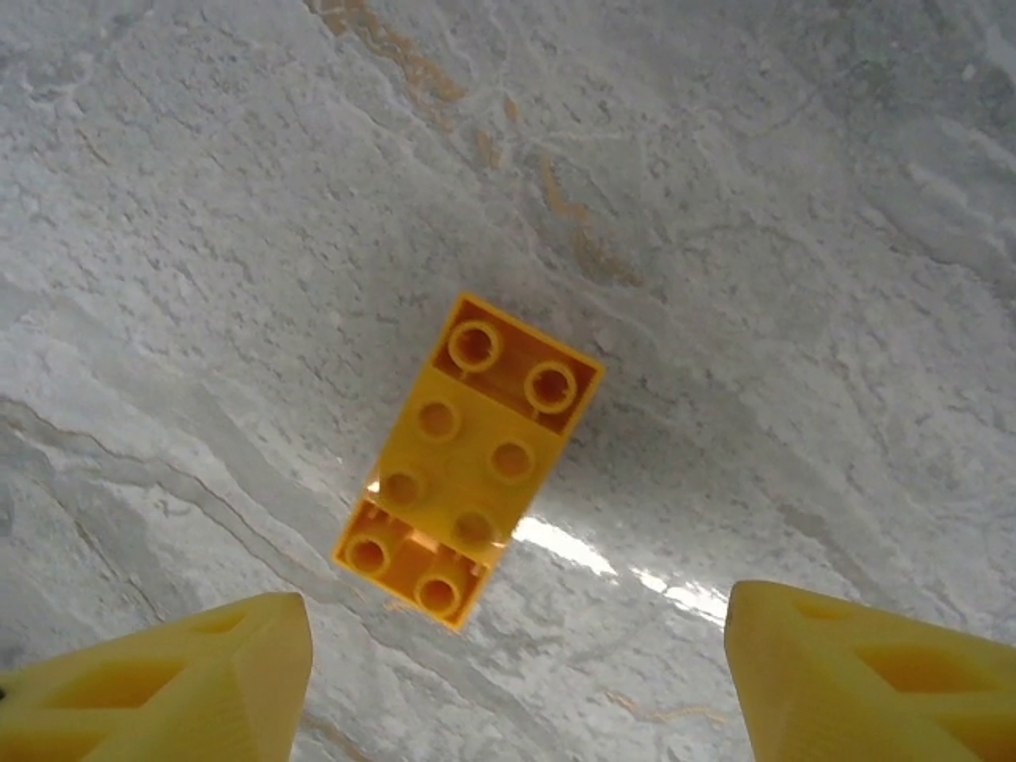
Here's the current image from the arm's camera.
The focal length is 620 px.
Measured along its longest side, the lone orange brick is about 2.5 inches.
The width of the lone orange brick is 1.2 inches.
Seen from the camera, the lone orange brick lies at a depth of 4.8 inches.
